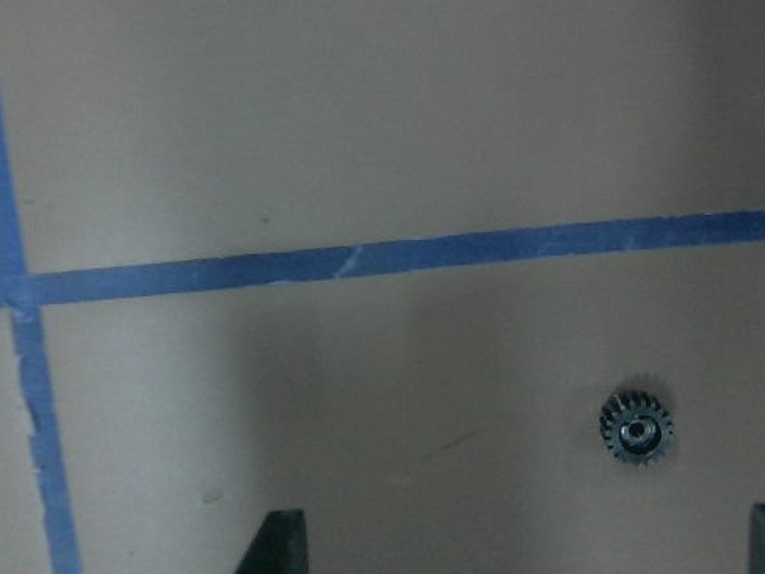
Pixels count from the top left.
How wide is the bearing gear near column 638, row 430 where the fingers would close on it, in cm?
2.3cm
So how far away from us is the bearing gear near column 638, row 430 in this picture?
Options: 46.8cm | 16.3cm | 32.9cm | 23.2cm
23.2cm
